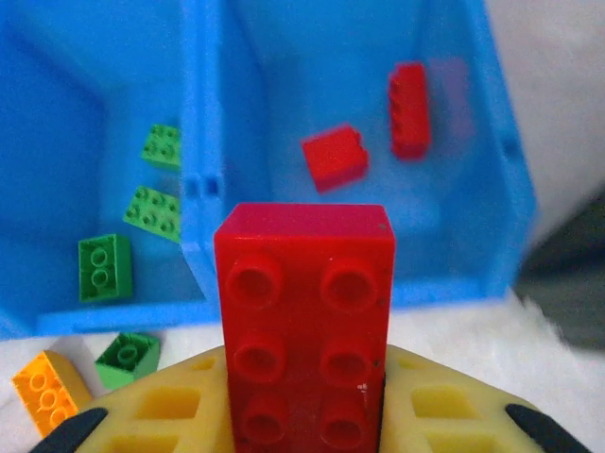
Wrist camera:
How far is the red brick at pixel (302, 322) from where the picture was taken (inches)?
2.6 in.
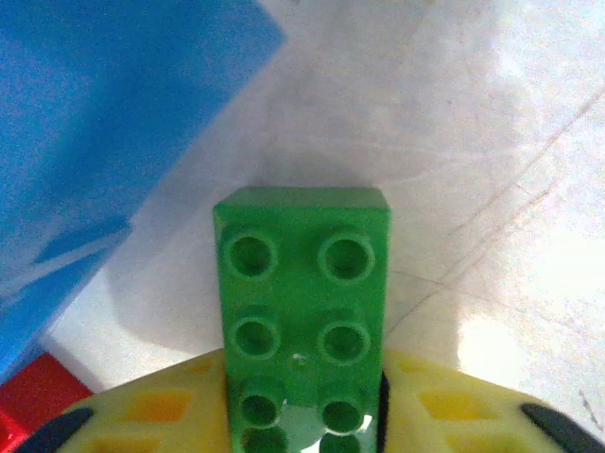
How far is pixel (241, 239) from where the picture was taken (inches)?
2.6 in.
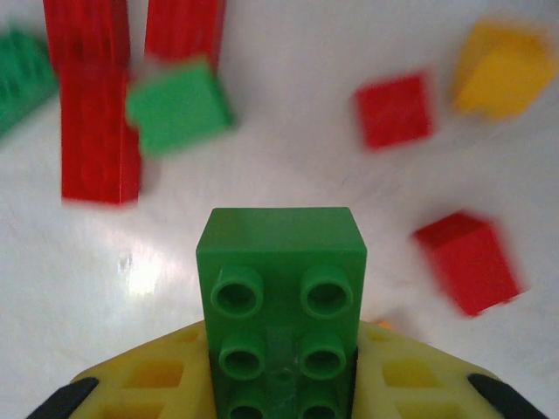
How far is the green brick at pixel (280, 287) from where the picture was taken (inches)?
2.6 in.
